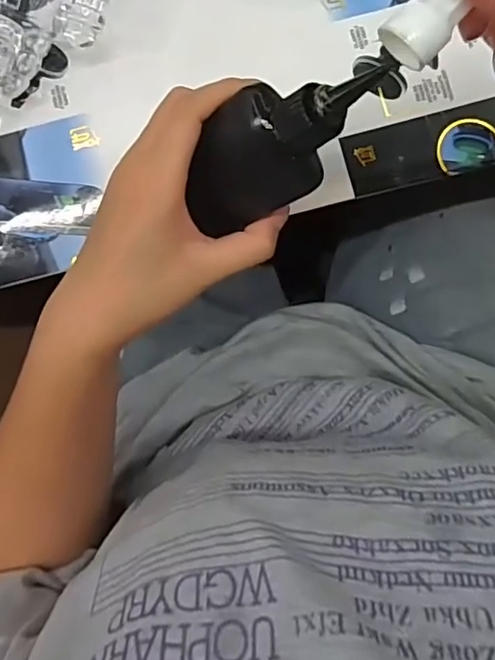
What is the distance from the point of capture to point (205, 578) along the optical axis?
28.8 centimetres

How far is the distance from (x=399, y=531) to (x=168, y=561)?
0.102 m

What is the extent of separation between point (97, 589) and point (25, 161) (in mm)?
240

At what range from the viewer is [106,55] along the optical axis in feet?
1.165

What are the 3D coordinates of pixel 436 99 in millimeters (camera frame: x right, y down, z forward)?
(124, -153, 364)

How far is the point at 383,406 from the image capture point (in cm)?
39.3

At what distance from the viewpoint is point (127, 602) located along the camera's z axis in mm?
290

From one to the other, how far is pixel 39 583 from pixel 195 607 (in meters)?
0.126

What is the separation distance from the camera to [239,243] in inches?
11.13

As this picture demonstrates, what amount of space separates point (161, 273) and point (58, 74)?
0.185m

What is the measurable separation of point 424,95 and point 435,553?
255 millimetres

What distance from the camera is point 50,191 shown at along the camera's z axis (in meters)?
0.372

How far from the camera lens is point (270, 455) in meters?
0.345

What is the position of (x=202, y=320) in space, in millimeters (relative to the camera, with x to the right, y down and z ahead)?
(-42, -19, 567)

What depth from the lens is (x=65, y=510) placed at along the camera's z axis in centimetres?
37.3

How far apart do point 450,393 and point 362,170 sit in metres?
0.205

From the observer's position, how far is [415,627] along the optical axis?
0.272m

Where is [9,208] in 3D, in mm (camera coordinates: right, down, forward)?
(-157, -83, 375)
